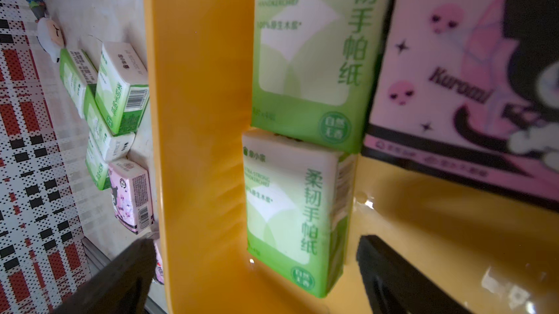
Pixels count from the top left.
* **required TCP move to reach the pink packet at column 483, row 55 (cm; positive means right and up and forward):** +6.0, +7.8, -0.2
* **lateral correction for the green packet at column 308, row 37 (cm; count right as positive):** +2.1
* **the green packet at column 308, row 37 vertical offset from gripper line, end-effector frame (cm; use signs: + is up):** +8.0
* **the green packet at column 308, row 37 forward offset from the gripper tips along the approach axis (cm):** 2.7
